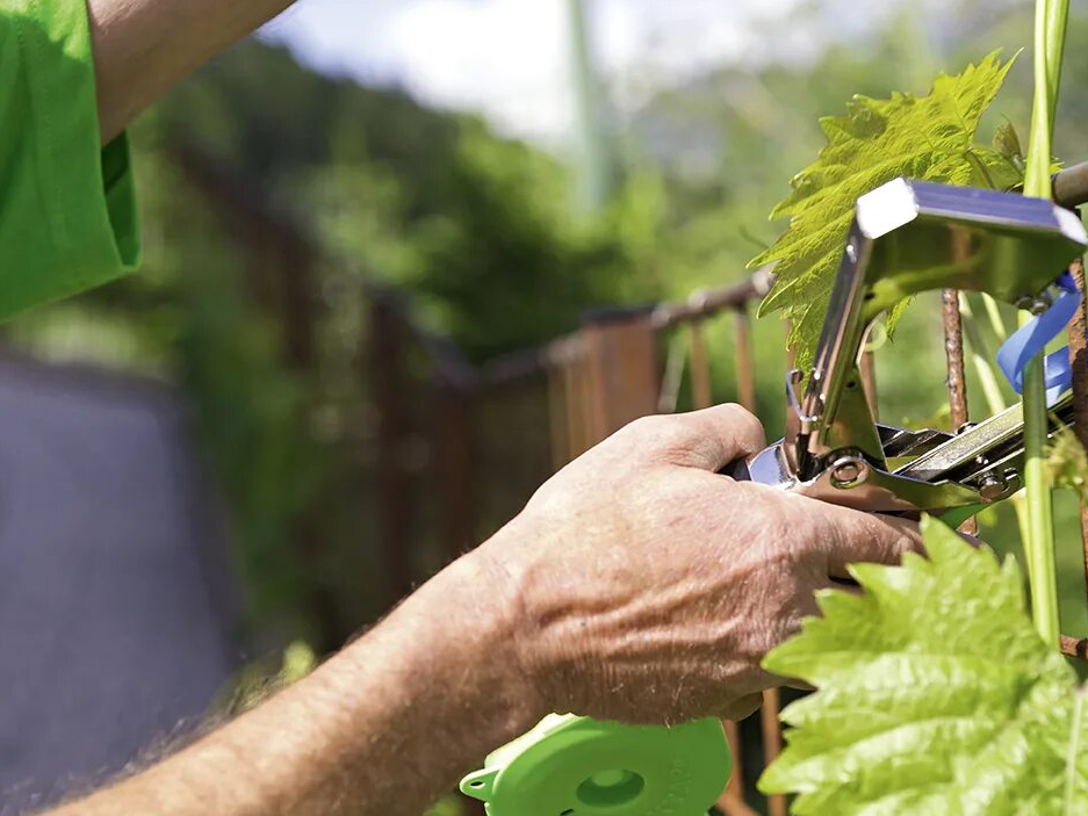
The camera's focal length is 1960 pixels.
foreground pick, the large green leaf at pixel <1021, 741> vs the green tape spool at pixel <602, 782>	the large green leaf
more remote of point <711, 684> and point <1009, 265>	point <711, 684>
the tapener tool at pixel <849, 469> distance from viewpoint	483mm
point <1050, 683> compared to point <787, 463>, nearer	point <1050, 683>
the large green leaf at pixel <1021, 741> to the green tape spool at pixel <602, 782> straight line	164mm
Distance (point <787, 463>, the tapener tool at pixel <849, 469>)	17mm
